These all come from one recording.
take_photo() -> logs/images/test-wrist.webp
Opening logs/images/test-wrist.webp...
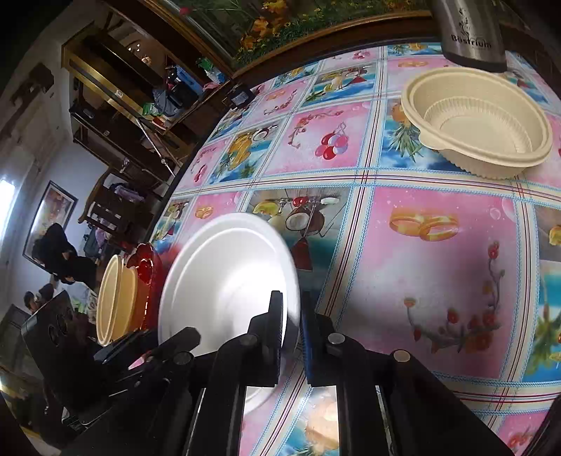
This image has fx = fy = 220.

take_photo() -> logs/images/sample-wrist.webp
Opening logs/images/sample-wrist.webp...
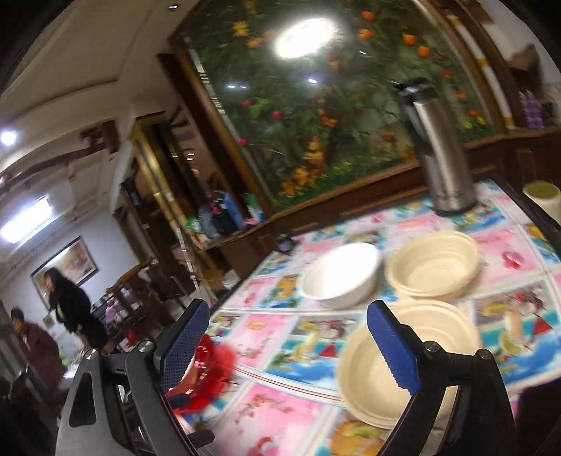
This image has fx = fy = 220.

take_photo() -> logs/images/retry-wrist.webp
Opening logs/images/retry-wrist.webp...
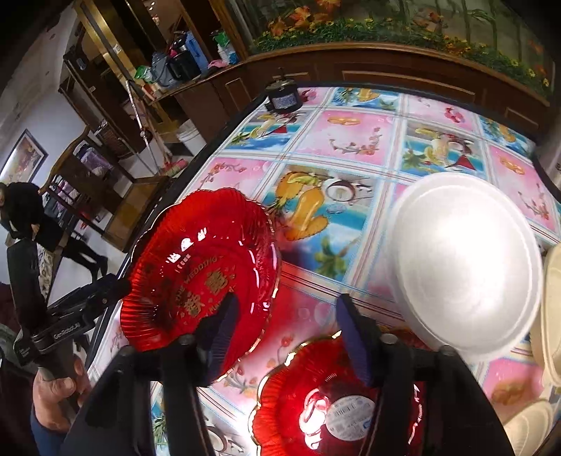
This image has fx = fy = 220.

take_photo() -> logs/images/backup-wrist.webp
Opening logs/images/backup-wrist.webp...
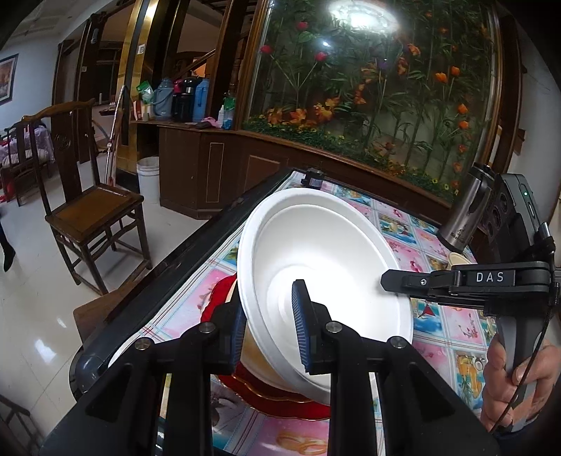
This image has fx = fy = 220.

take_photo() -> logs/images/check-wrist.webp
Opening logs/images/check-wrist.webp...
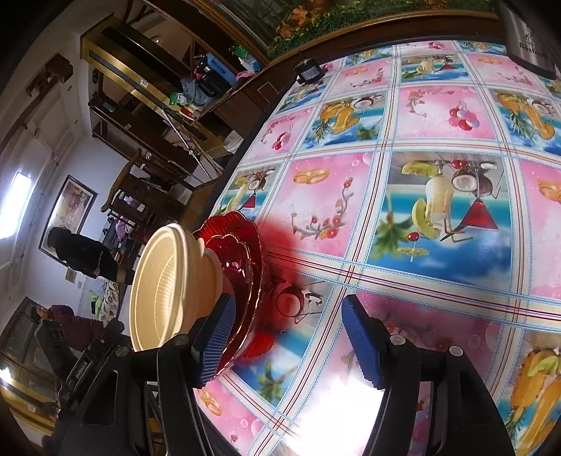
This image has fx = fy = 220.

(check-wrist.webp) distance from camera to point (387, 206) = 0.179m
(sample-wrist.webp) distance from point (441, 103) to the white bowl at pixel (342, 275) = 0.420m
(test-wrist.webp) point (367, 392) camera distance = 0.050m
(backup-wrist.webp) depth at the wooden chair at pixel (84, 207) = 0.747m
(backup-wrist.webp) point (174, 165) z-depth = 1.505m
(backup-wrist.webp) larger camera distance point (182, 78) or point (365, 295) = point (182, 78)
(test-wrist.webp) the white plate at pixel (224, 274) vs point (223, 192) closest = the white plate at pixel (224, 274)
